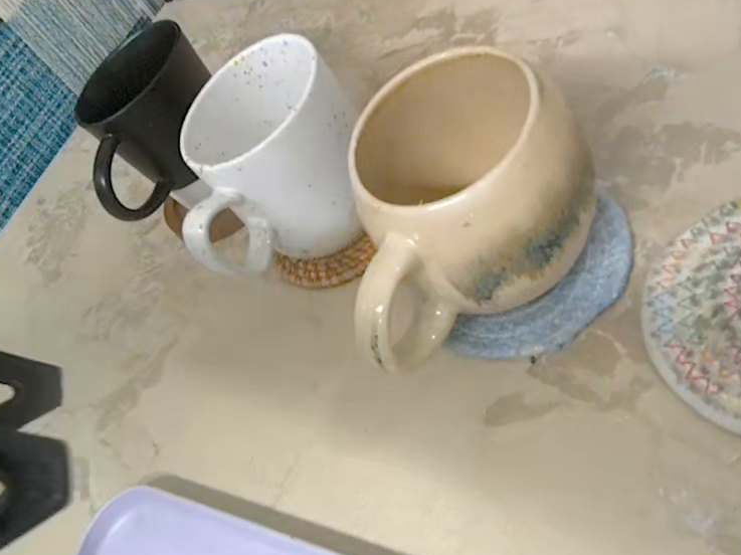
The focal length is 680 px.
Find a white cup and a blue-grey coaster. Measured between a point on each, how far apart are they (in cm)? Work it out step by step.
White cup: at (268, 94), depth ≈ 40.7 cm
Blue-grey coaster: at (537, 328), depth ≈ 31.1 cm
Difference in the image plane ≈ 17.9 cm
Depth difference = 40.7 − 31.1 = 9.6 cm
Distance = √(difference in the image plane² + depth difference²) = √(17.9² + 9.6²) = 20.3 cm
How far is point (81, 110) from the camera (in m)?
0.454
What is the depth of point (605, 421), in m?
0.278
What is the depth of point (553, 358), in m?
0.304
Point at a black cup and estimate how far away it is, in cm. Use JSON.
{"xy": [135, 119], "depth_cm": 41.9}
